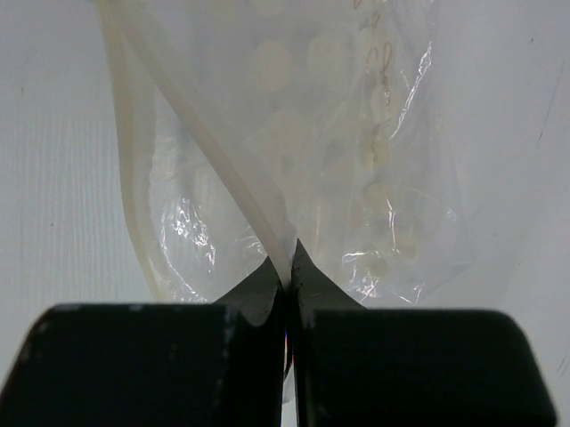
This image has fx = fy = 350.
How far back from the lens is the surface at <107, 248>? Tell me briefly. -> From the viewpoint of this photo, the surface at <107, 248> is 0.28 meters away.
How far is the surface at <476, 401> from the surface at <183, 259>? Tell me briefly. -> The Euclidean distance from the surface at <476, 401> to the surface at <183, 259> measures 0.27 meters.
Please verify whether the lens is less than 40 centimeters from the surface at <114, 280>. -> Yes
